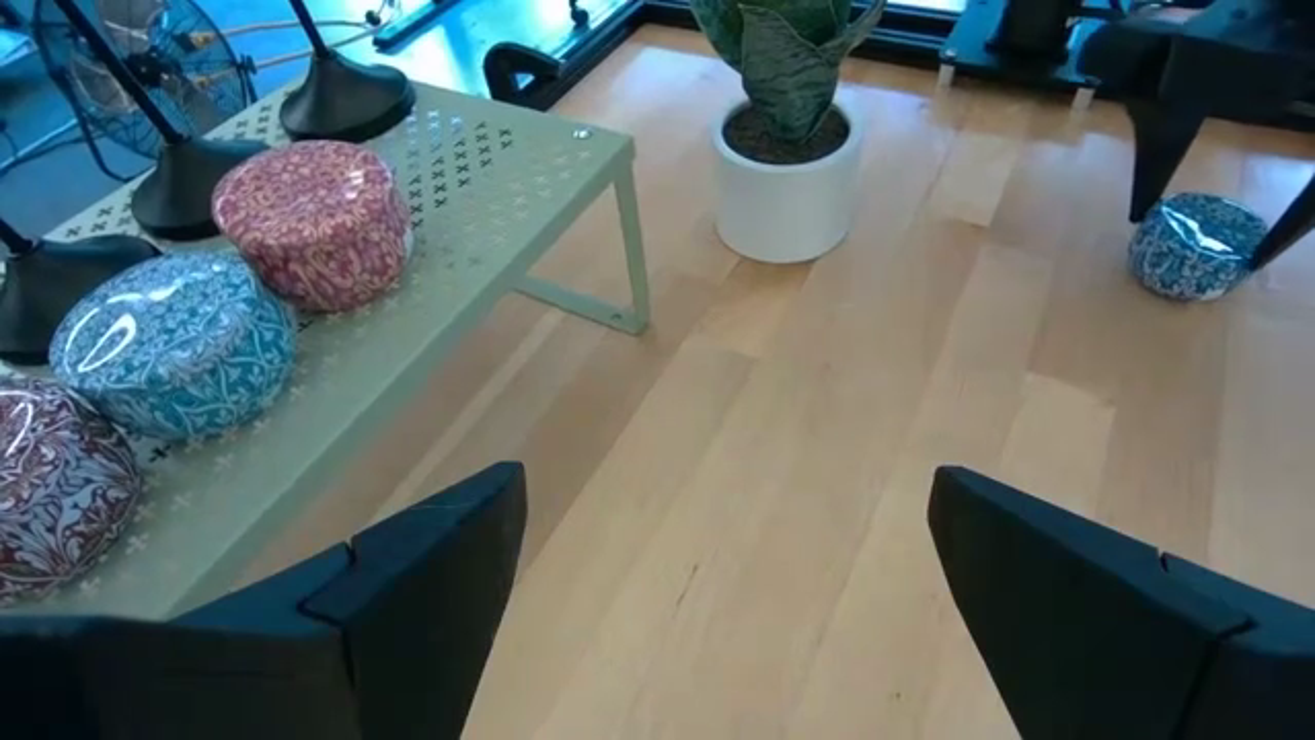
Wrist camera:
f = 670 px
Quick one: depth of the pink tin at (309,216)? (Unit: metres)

About 0.228 m

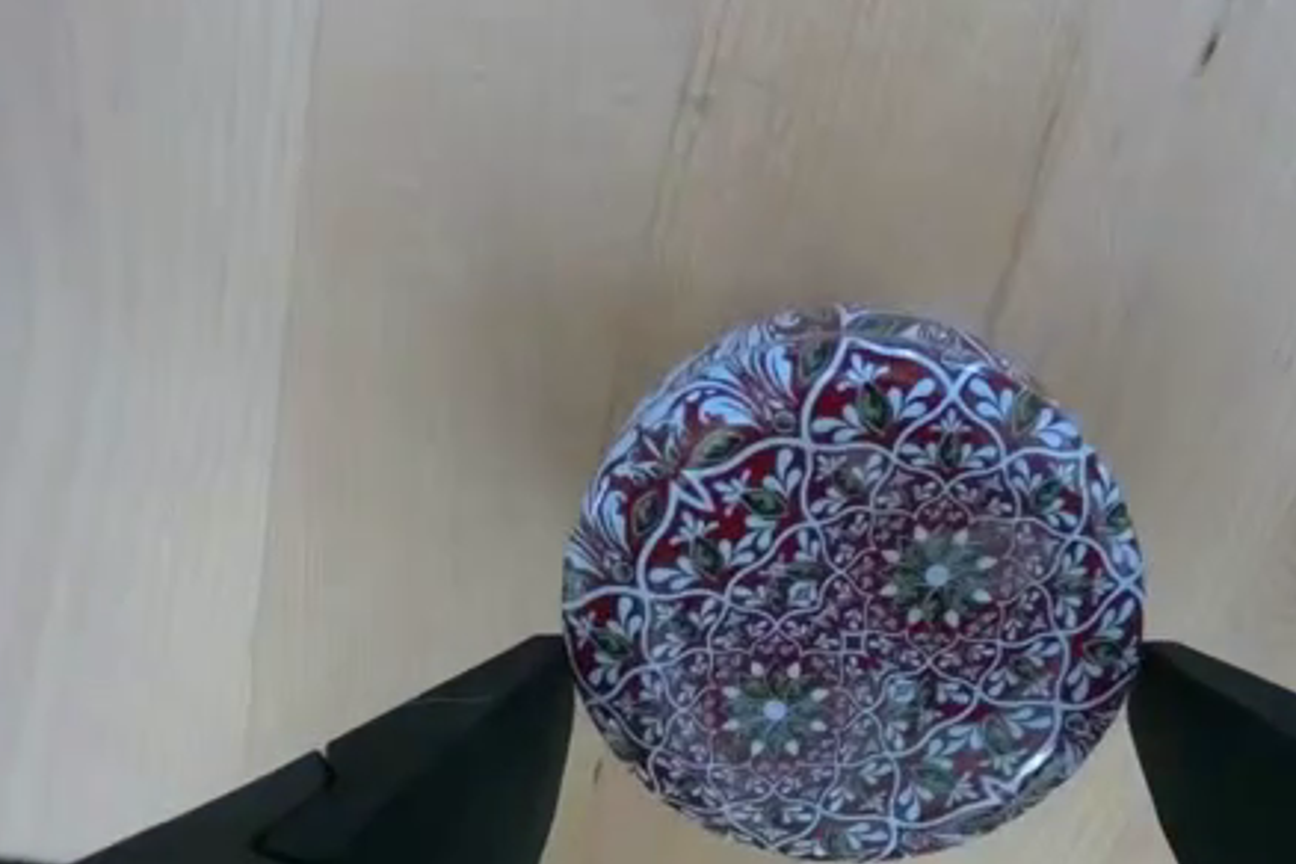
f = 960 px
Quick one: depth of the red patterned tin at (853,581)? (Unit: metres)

About 0.097 m

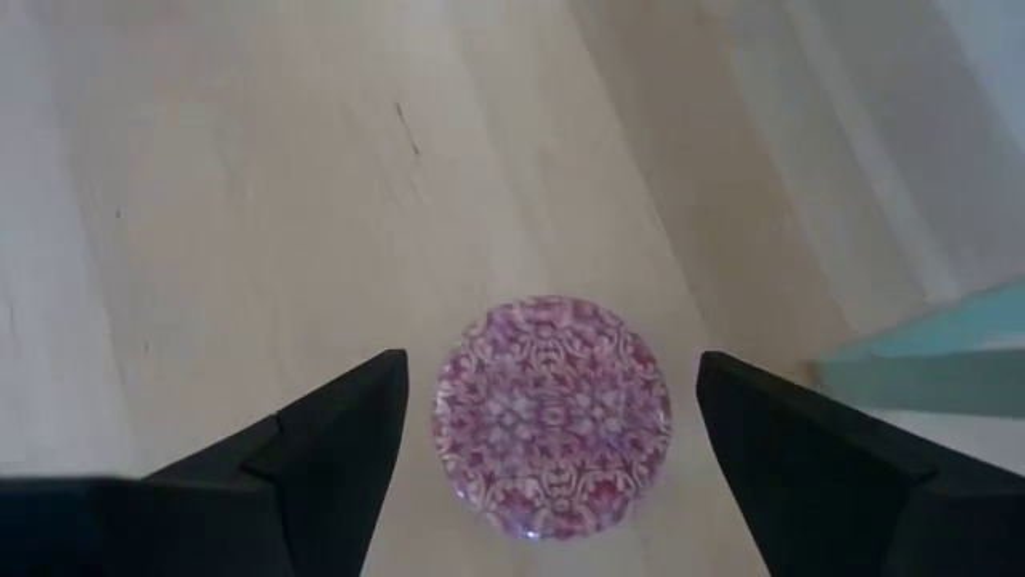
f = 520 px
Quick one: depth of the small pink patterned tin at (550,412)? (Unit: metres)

About 0.133 m

